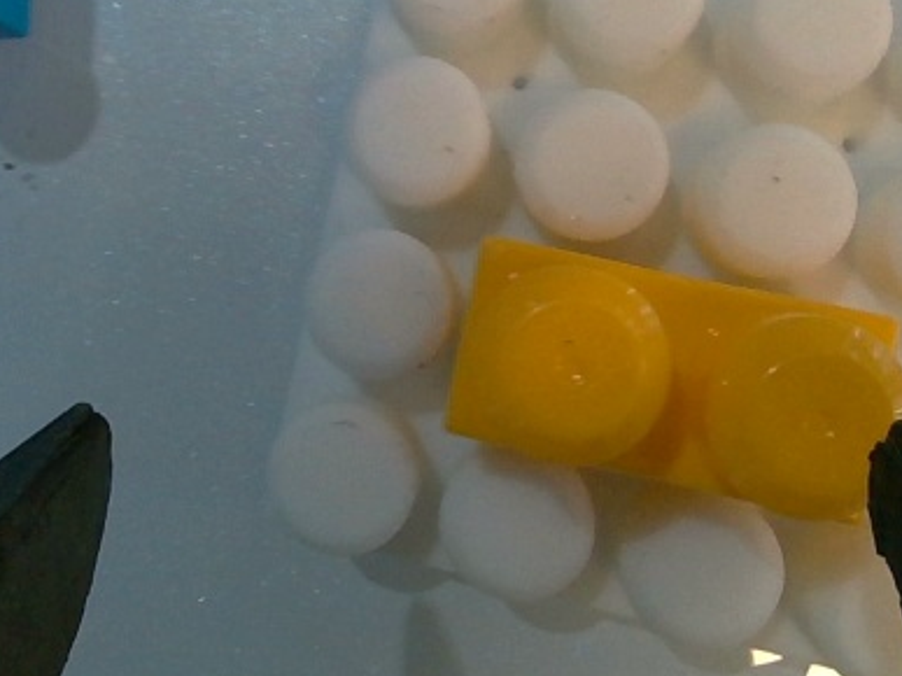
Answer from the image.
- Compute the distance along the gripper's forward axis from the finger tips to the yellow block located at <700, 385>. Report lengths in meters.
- Measured along the approach axis, the fingertips are short of the yellow block located at <700, 385> by 0.027 m.
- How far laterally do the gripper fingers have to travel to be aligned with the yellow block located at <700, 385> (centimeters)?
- The lateral move that lines the hand up with the yellow block located at <700, 385> is 3.4 cm to the right.
